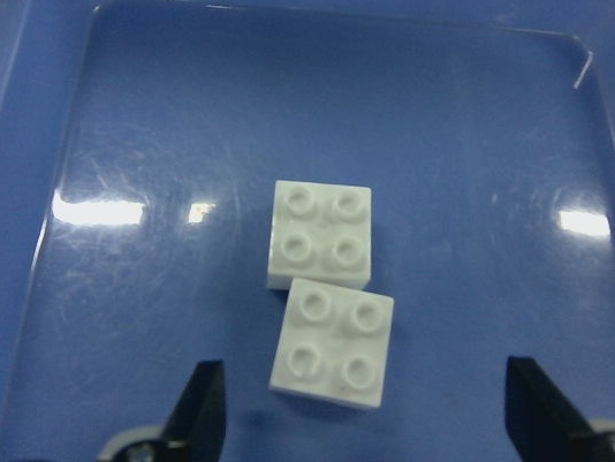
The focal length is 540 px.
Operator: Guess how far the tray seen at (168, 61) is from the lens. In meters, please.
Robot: ~0.216m
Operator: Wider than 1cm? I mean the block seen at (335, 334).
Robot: yes
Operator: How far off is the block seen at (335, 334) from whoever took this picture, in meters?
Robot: ~0.160m
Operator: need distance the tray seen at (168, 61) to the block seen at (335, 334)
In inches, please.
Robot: ~5.0in
